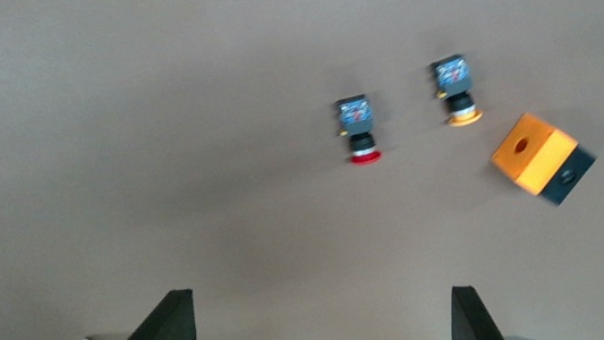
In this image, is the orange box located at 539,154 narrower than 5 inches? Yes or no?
yes
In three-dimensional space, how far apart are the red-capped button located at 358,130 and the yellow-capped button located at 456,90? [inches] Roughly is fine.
Estimated: 5 inches.
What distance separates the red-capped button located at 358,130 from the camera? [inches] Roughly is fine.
It's about 20 inches away.
